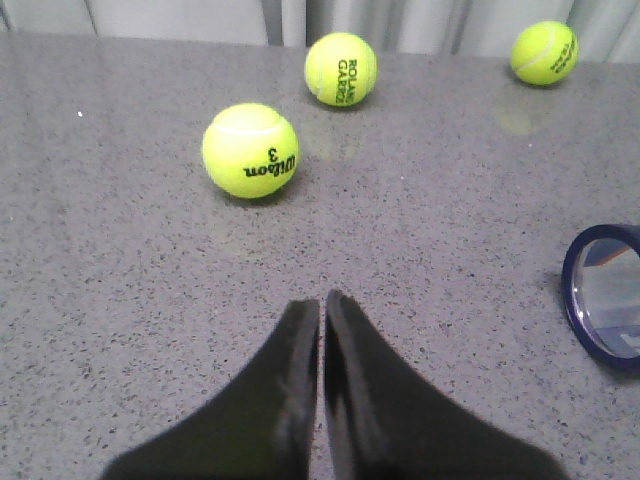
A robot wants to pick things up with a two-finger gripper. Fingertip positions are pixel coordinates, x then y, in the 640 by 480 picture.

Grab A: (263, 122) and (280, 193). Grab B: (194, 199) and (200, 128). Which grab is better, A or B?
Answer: A

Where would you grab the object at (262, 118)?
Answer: [[191, 159], [308, 153]]

